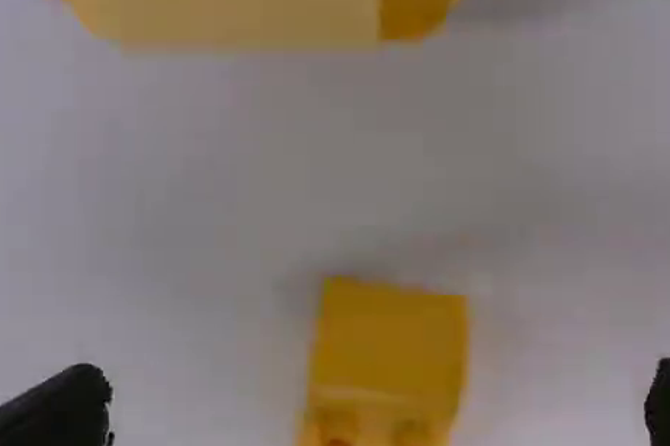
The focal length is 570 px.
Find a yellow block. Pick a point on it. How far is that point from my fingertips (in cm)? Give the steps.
Where the fingertips would meet: at (382, 394), depth ≈ 9.5 cm
Yellow block: at (384, 374), depth ≈ 11.0 cm
Ahead = object depth − fingertip depth = 11.0 − 9.5 = 1.5 cm
Right of the fingertips ≈ 0.1 cm
Down from the fingertips ≈ 0.1 cm
Total distance = √(ahead² + right² + down²) = √(1.5² + 0.1² + 0.1²) = 1.5 cm
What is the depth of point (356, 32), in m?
0.066
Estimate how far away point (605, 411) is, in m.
0.142
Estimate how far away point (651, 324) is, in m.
0.127
